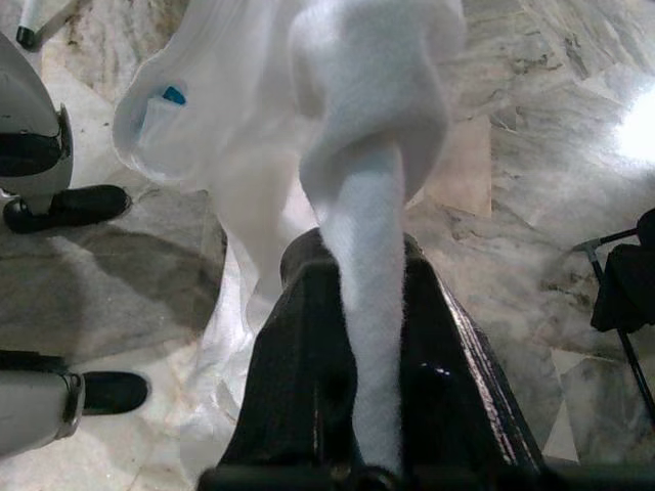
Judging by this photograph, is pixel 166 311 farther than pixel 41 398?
Yes

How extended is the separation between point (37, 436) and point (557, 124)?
1401 mm

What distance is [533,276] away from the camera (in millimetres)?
1039

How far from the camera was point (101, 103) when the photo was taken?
31.94 inches

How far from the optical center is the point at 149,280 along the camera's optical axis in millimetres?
738

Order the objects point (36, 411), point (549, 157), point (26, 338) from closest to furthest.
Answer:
point (36, 411), point (26, 338), point (549, 157)

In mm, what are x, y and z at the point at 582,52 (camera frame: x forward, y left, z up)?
(1415, -867, 639)

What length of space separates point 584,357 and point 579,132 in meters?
0.689

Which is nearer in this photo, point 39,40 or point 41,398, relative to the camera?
point 41,398

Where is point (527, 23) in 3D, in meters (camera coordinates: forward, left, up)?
(1.358, -0.652, 0.712)

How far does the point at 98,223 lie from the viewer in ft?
2.421

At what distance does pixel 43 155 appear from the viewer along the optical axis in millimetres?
441

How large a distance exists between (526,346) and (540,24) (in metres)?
1.083

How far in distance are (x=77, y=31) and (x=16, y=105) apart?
588 millimetres

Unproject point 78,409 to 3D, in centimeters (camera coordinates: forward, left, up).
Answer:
(41.5, 25.3, -17.1)

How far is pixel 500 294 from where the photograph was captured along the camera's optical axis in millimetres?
989

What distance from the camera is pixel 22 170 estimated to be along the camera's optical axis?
45.2 centimetres

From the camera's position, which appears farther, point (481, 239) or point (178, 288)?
point (481, 239)

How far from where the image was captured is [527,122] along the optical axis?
1.208 m

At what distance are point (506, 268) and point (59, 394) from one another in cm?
93.7

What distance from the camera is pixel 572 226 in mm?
1139

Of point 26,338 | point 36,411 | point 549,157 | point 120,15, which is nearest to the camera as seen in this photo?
point 36,411

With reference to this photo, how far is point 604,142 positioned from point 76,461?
1561 mm
